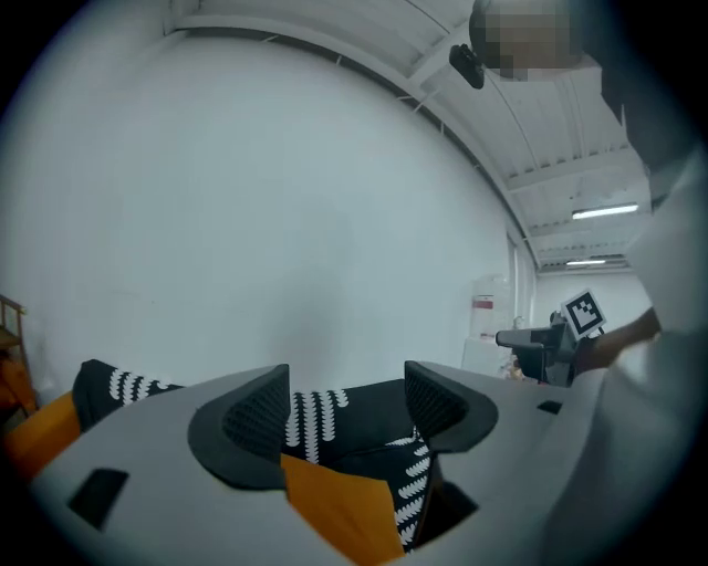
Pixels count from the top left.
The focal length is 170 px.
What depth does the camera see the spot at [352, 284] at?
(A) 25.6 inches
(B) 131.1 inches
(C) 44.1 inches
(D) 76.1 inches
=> A
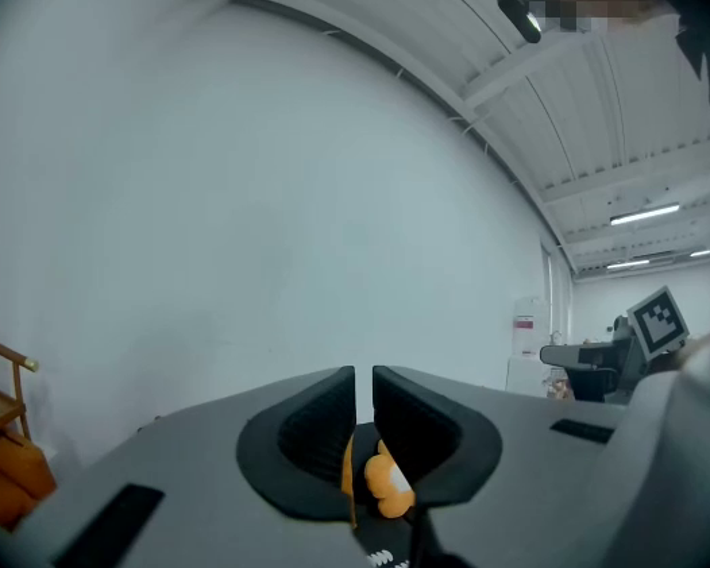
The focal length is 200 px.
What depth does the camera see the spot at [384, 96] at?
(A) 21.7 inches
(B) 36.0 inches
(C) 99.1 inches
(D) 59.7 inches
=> B
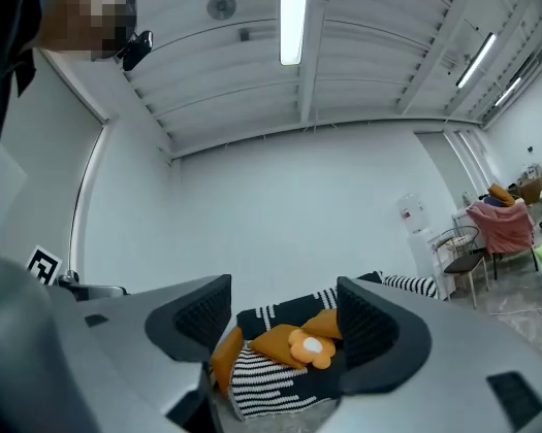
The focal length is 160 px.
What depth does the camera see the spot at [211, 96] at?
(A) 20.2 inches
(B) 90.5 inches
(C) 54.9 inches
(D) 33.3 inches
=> C
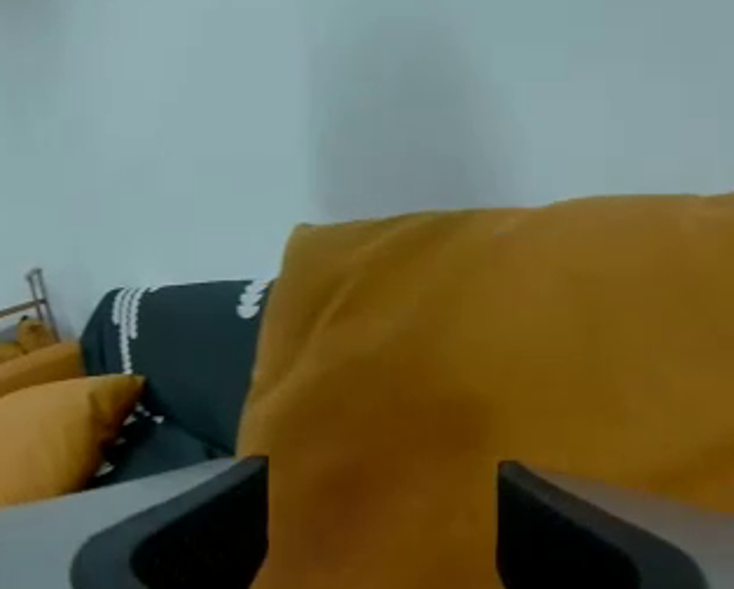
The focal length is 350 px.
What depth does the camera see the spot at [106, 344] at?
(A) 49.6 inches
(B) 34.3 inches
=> B
